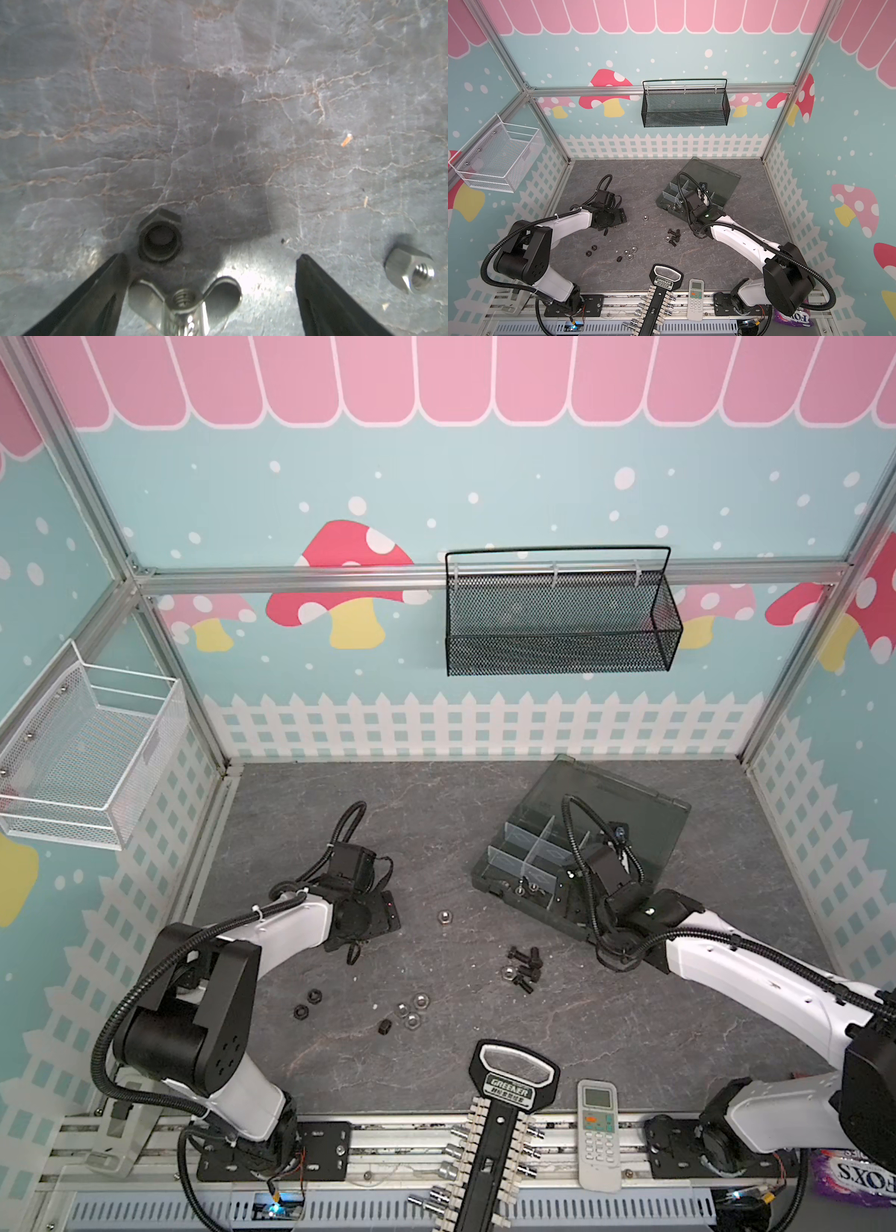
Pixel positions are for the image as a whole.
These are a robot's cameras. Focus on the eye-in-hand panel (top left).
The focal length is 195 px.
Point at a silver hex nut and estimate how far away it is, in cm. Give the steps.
Location: (410, 270)
Endpoints: (397, 287), (419, 250)
Size in pixels = sqrt((419 - 397)^2 + (287 - 250)^2) = 43 px
Physical size ≈ 2.6 cm
Depth = focal length * physical size / size in pixels = 195 * 2.6 / 43 = 11.8 cm
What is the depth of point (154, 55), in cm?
9.4
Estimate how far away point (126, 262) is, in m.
0.098
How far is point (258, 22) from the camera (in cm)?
10.2
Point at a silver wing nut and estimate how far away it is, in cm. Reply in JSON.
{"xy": [184, 301], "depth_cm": 9.5}
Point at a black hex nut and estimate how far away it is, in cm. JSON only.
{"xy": [159, 239], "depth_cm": 9.3}
